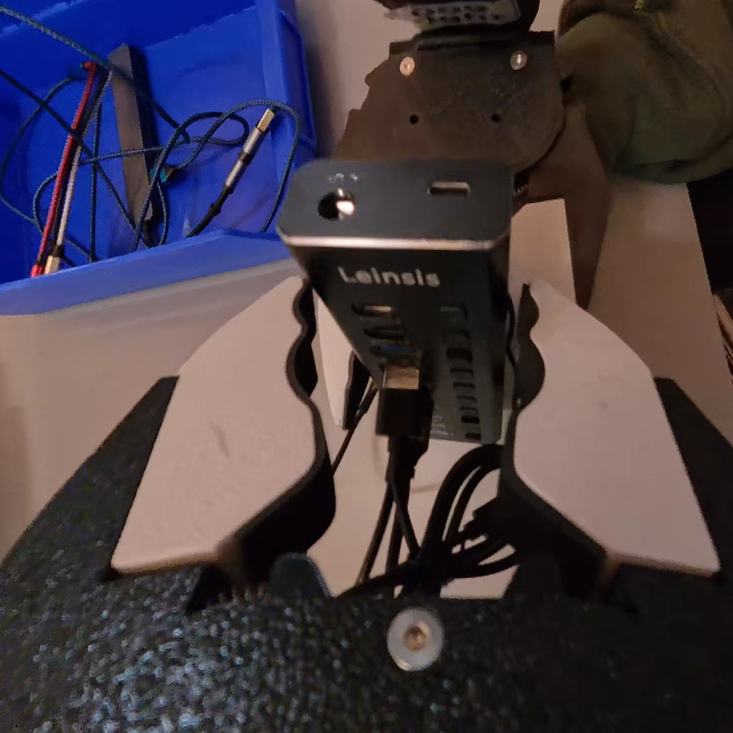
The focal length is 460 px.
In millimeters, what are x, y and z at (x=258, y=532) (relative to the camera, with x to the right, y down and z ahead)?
(-14, 22, 69)

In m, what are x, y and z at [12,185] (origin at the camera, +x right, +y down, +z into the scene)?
(-0.286, -0.155, 0.406)

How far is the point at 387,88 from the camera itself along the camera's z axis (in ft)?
0.53

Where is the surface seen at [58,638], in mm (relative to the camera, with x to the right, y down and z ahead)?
(-34, 30, 60)

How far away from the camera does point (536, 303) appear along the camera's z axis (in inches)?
4.21

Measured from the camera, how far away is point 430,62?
0.15 meters

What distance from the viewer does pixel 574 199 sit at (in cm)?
14.3

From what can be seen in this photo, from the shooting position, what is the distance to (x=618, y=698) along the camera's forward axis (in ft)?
0.15

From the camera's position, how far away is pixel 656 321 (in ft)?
0.77

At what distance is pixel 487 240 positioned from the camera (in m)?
0.09

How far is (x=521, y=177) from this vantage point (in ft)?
0.50

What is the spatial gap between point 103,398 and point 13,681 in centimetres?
36.9

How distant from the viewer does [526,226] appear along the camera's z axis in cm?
15.0
